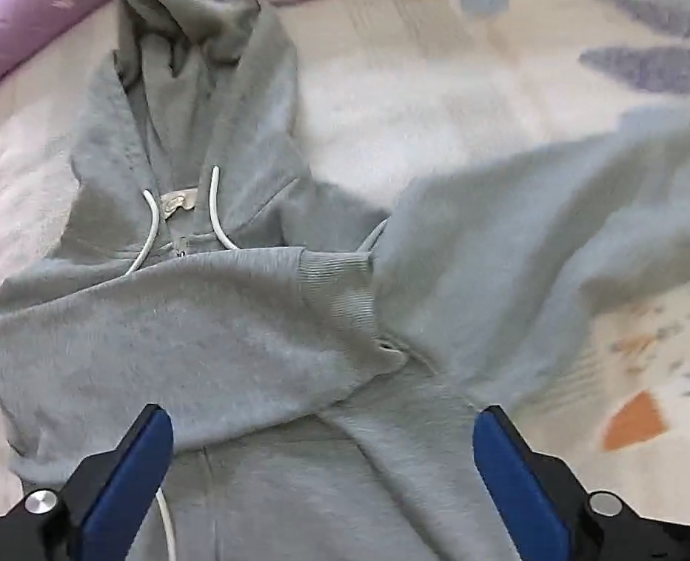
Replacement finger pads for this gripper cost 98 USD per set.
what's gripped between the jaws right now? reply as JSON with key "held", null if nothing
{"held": null}
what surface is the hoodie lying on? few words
light patterned fabric, like bedding
how far between point (255,400) and the grey hoodie at (187,328)
Round it. Say it as you would aloud.
three inches
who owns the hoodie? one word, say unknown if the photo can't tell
unknown
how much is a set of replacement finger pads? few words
98 USD per set
Is the camera more than 6 inches away from point (255,400)? Yes or no?
yes
Is the white drawstring at (172,558) nearer the camera than point (86,155) is? Yes or no?
yes
